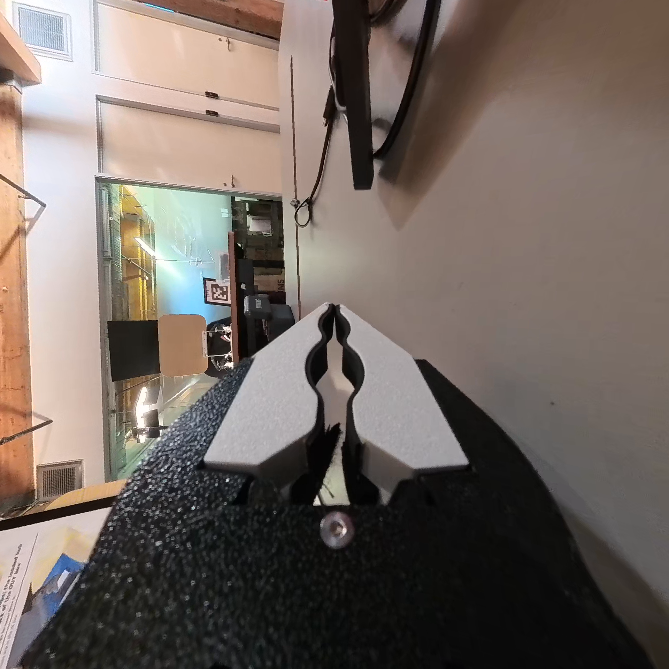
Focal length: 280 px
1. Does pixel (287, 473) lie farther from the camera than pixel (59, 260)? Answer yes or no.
no
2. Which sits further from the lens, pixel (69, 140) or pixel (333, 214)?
pixel (69, 140)
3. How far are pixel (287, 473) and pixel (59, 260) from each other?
about 4.46 m
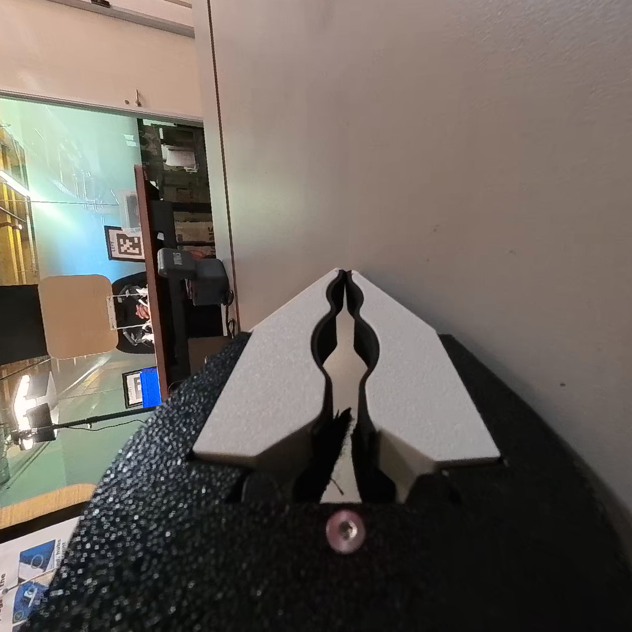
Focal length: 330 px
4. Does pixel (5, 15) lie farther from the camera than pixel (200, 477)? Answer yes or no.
yes
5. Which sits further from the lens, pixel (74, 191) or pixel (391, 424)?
pixel (74, 191)
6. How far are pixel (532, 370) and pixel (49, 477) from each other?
about 4.48 m
